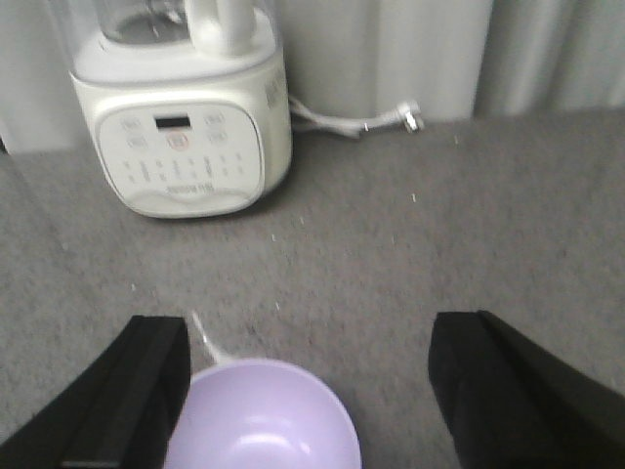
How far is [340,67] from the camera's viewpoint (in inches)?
24.16

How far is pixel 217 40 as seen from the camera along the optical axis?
0.43 meters

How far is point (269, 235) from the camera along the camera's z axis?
1.642 feet

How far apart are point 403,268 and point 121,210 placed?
318 mm

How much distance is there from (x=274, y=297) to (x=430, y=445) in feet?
0.58

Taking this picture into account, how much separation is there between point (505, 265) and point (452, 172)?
15.1 cm

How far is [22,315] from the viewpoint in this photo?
0.44 m

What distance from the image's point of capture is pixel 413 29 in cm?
59.4

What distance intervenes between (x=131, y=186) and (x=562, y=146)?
0.50m

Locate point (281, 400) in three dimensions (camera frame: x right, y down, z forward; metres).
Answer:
(-0.021, 0.120, 0.321)

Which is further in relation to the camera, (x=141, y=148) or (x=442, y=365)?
(x=141, y=148)

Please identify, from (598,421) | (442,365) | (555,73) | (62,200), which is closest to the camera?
(598,421)

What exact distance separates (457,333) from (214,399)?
0.833 feet

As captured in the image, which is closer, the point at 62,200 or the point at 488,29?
the point at 62,200

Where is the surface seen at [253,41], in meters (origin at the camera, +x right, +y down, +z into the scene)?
(-0.054, -0.161, 0.442)

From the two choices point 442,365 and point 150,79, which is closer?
point 442,365

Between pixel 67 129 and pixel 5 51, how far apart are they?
4.48 inches

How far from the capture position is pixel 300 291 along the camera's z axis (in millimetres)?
442

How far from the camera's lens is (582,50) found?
65.5 cm

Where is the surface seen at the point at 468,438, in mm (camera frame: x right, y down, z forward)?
(27, 39, 87)

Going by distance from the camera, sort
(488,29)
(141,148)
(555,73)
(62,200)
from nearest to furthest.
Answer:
(141,148)
(62,200)
(488,29)
(555,73)

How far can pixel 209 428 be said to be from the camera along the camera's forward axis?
1.040ft

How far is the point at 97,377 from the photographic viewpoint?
0.287 feet
